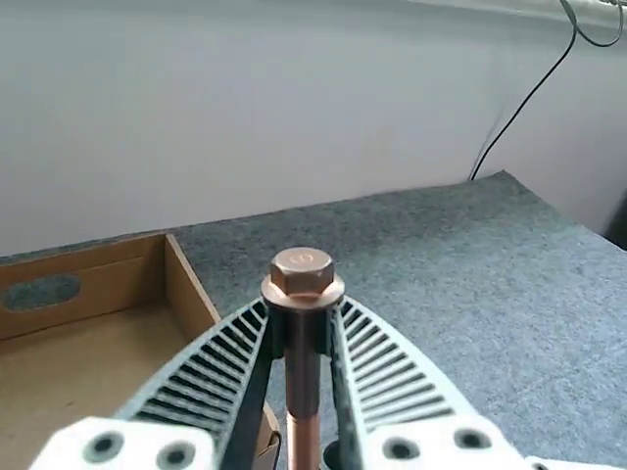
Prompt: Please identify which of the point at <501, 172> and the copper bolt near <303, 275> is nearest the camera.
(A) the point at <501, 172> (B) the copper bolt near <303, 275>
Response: (B)

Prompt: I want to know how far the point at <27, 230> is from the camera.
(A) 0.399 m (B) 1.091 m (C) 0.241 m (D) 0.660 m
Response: (A)

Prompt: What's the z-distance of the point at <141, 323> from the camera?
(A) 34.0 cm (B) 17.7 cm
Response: (A)

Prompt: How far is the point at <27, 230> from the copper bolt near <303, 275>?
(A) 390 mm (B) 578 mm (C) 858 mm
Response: (A)

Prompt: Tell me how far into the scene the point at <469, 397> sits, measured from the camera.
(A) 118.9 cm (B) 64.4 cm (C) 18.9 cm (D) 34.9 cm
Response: (D)

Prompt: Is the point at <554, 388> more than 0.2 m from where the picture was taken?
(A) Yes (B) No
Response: (A)

